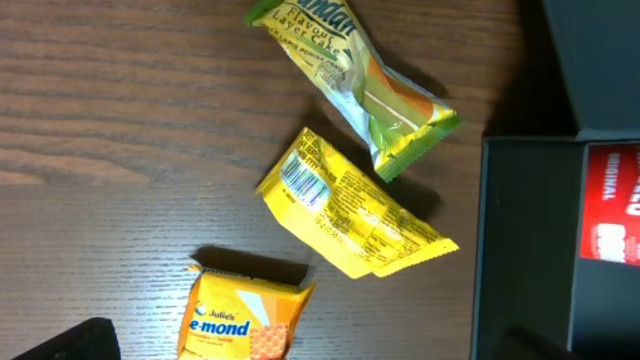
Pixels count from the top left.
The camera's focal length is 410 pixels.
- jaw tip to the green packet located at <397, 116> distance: 14.7 cm.
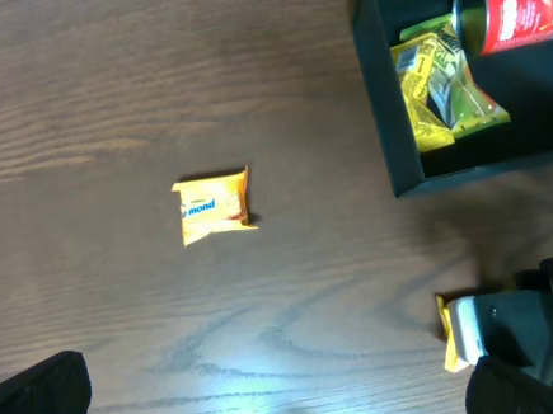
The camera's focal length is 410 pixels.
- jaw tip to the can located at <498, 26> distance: 36.5 cm.
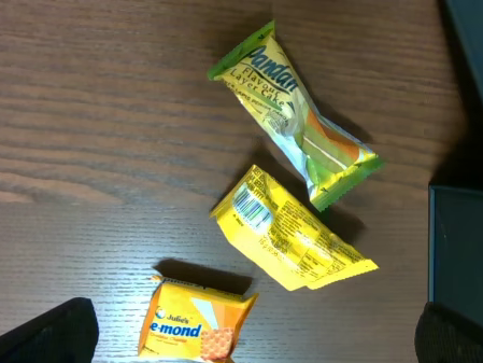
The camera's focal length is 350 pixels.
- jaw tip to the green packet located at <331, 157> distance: 14.6 cm.
